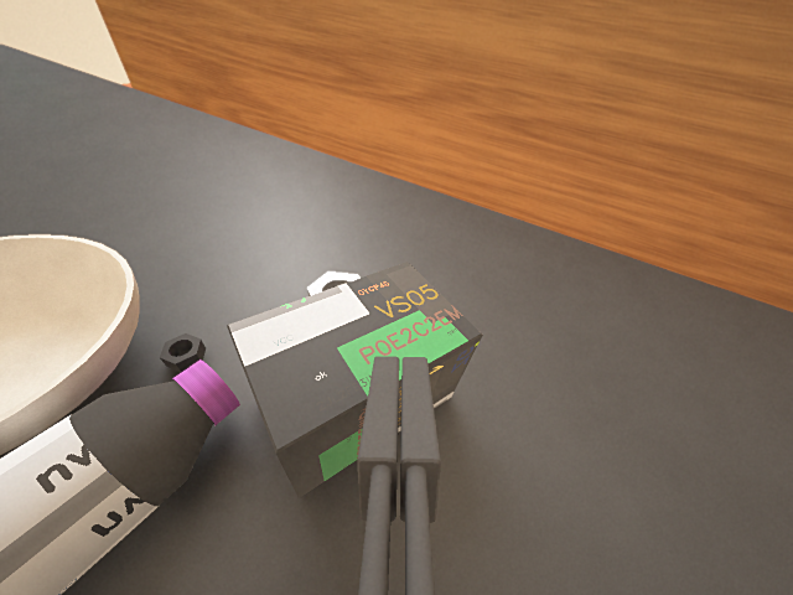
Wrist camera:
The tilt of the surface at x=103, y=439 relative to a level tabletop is 14°.
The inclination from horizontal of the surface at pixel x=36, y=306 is 35°.
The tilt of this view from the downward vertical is 45°.
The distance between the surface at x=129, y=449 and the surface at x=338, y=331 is 86 mm.
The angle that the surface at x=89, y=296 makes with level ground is 43°.
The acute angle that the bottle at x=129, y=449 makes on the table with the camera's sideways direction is 54°.
